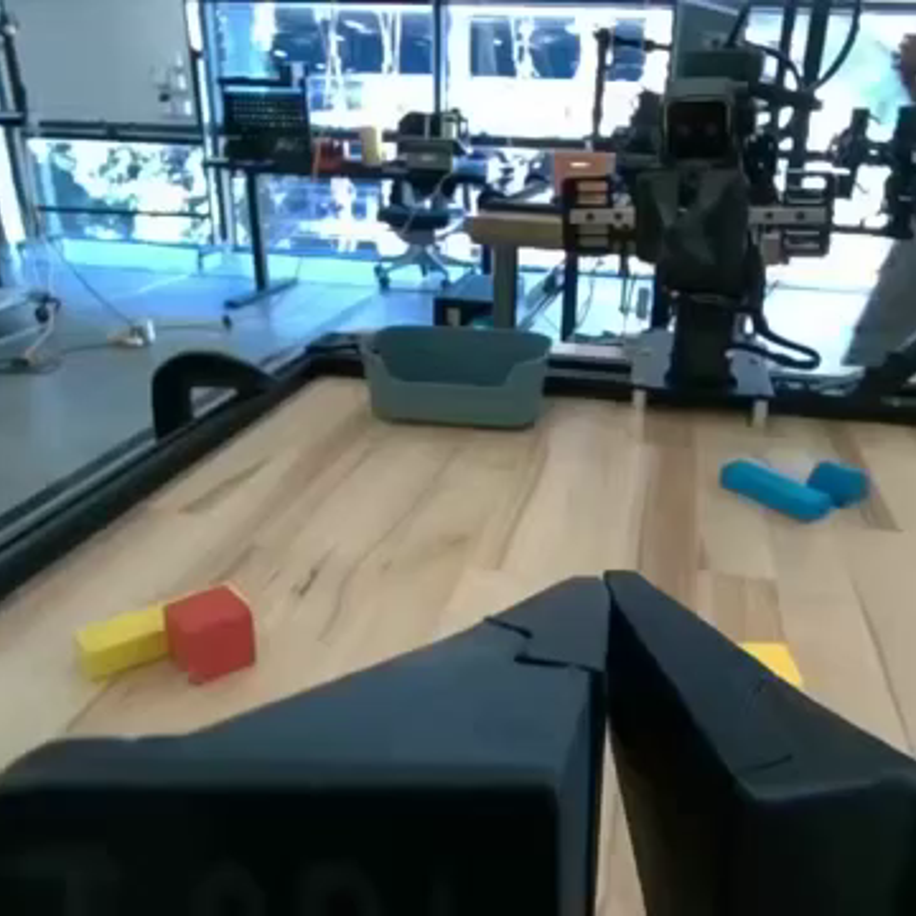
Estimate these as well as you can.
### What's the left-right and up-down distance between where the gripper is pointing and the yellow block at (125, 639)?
19.2 cm to the left, then 14.7 cm down

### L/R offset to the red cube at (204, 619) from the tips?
15.4 cm to the left

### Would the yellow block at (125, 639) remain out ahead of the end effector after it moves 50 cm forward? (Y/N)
N

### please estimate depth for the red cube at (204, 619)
37.0 cm

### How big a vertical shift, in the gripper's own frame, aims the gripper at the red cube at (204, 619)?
13.6 cm down

